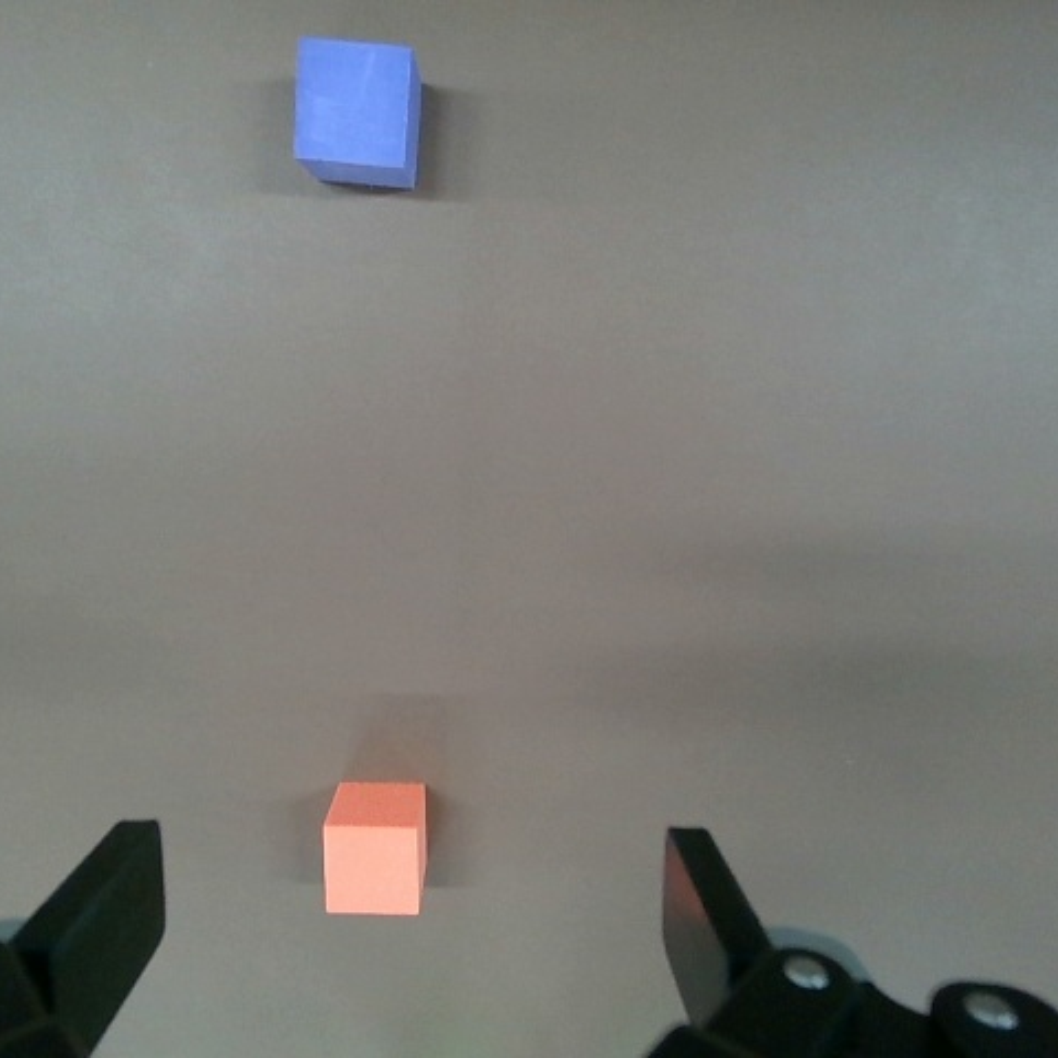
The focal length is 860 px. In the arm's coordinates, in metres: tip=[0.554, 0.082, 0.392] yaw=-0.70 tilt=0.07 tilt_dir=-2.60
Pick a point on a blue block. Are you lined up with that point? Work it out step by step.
Blue block: pixel (355, 87)
Spot straight below the gripper: (469, 512)
Offset right in the picture ≈ -0.056 m
Offset up in the picture ≈ 0.237 m
Picture right, in the arm's axes = (cos(yaw), sin(yaw)) = (cos(-0.70), sin(-0.70)) = (0.765, -0.644)
Picture up, in the arm's axes = (-sin(yaw), cos(yaw)) = (0.644, 0.765)
Move = offset right × picture right + offset up × picture up = -0.056 × (0.765, -0.644) + 0.237 × (0.644, 0.765) = (0.110, 0.217) m
Goal = tip + move = (0.554, 0.082) + (0.110, 0.217) = (0.664, 0.299) m
Length of the move = √(0.110² + 0.217²) = 0.243 m
Lined up (within 0.02 m)? 0.243 ≥ 0.02, so no
